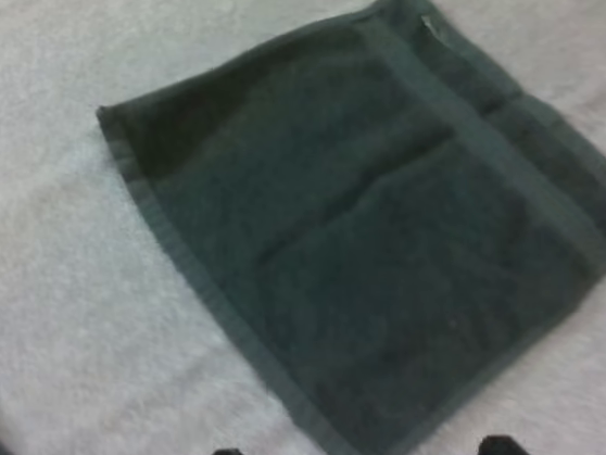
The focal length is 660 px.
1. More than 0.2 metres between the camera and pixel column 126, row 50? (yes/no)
yes
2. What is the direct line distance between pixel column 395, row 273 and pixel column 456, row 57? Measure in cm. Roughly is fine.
15 centimetres
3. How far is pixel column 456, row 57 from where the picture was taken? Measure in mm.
409 millimetres
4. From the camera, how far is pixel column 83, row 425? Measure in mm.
304 millimetres
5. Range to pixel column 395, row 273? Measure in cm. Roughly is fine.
34 centimetres
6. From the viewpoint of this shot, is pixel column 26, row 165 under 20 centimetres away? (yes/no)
no
